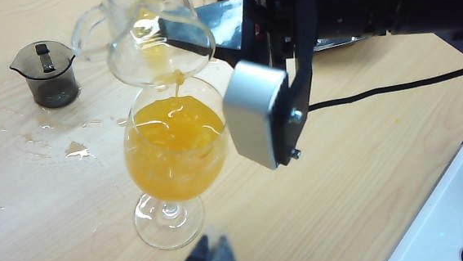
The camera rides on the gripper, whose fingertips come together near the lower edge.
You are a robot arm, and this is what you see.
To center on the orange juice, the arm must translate left.
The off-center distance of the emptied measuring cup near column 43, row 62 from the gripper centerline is 9 inches to the left.
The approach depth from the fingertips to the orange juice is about 6 inches.
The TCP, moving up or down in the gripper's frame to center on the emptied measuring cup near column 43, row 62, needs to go 4 inches down.
